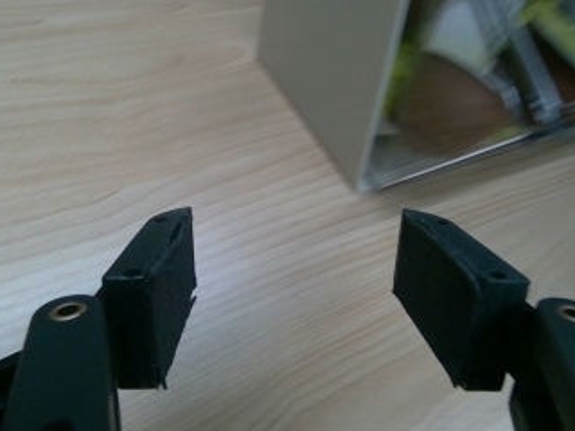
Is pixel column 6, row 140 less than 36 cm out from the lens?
yes
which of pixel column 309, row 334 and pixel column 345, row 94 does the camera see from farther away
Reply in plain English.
Looks like pixel column 345, row 94.
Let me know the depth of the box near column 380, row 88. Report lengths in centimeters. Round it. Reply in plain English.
17 cm or so.
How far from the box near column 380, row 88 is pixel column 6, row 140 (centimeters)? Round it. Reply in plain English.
Roughly 18 cm in a straight line.
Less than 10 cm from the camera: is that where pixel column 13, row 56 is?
no
